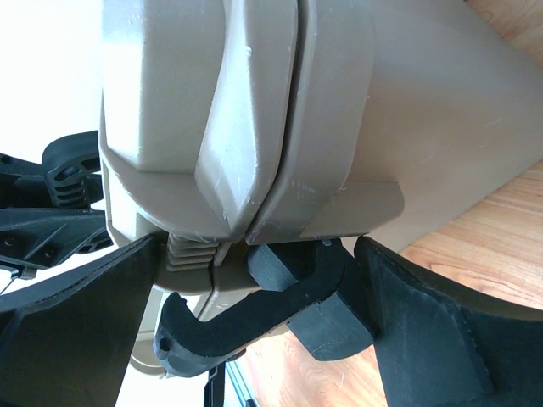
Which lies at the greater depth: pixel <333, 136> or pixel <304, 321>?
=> pixel <304, 321>
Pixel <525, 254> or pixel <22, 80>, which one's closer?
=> pixel <525, 254>
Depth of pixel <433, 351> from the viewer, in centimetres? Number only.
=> 8.0
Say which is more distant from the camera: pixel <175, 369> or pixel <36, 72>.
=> pixel <36, 72>
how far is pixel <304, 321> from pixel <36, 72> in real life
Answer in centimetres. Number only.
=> 65.9
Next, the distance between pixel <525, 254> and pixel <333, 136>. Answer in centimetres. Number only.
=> 17.1
